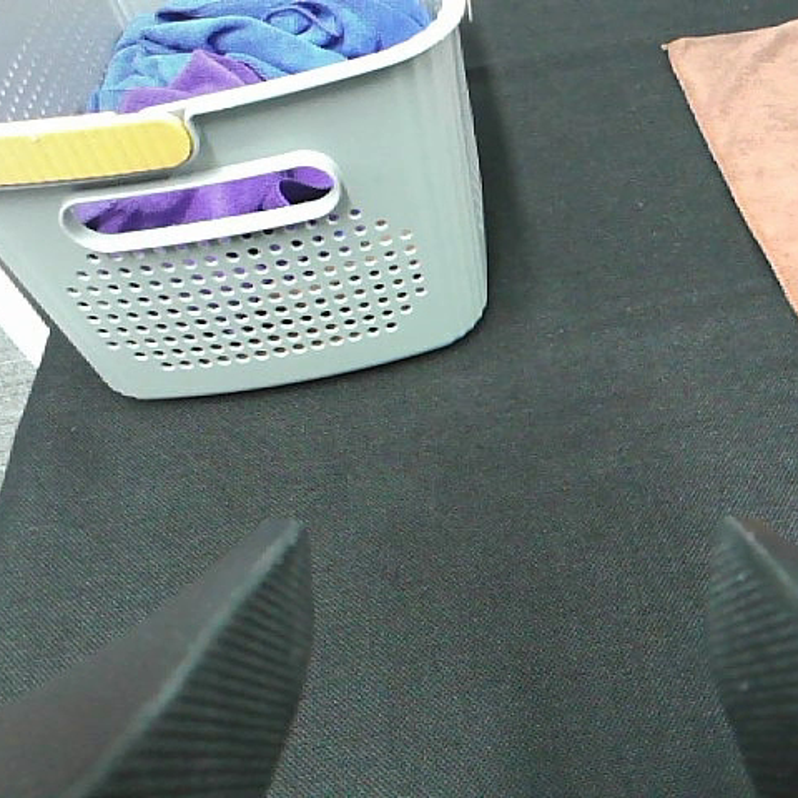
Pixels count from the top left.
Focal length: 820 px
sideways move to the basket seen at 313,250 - left by 89 mm
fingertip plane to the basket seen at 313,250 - 287 mm
